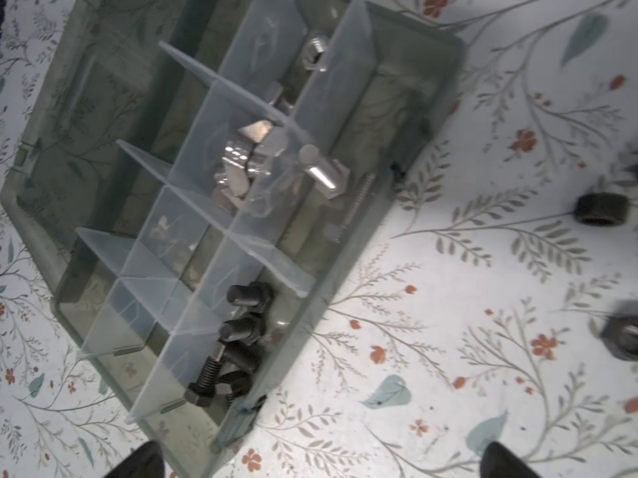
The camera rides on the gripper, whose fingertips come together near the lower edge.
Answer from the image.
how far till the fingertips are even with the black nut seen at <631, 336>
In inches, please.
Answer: In the pointing direction, the distance still to close between the jaws and the black nut seen at <631, 336> is 2.9 inches.
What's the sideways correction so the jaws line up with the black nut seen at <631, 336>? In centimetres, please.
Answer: Measured sideways from the fingers, the position of the black nut seen at <631, 336> is 16.3 centimetres to the right.
